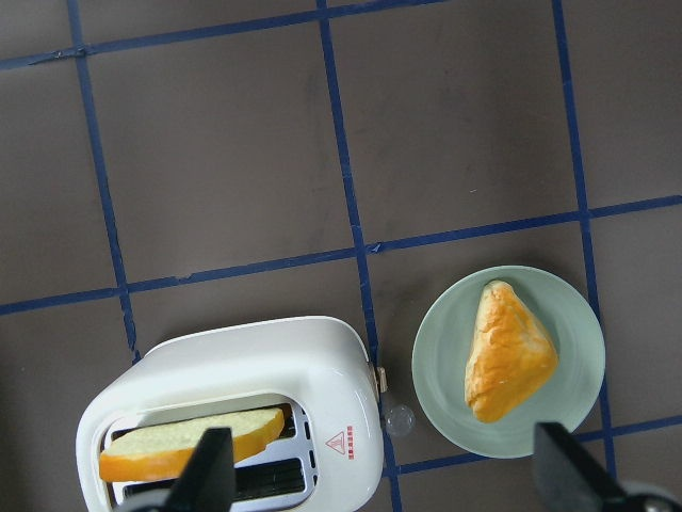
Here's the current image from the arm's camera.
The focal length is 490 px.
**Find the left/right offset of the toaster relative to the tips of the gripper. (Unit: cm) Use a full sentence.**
With respect to the gripper tips, the lateral displacement of the toaster is 4.1 centimeters left.

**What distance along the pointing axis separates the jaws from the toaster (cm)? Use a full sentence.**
For the fingertips to be even with the toaster, the arm must advance 19.8 centimeters.

